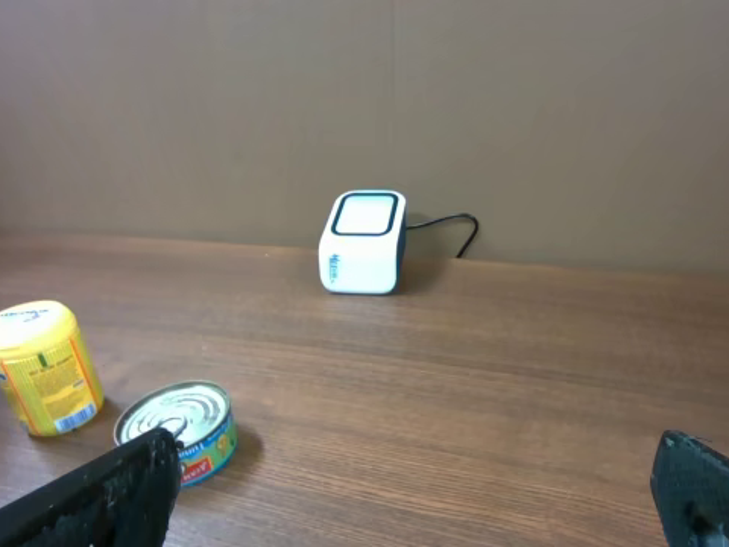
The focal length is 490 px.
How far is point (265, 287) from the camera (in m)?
0.59
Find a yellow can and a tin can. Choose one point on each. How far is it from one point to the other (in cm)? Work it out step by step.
Yellow can: pixel (31, 336), depth ≈ 33.7 cm
Tin can: pixel (186, 409), depth ≈ 34.0 cm
Offset in the image plane ≈ 11.8 cm
Depth offset = 34.0 - 33.7 = 0.3 cm
Straight-line distance = √(offset in the image plane² + depth offset²) = √(11.8² + 0.3²) = 11.8 cm
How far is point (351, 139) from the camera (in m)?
0.63
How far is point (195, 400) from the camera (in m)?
0.35
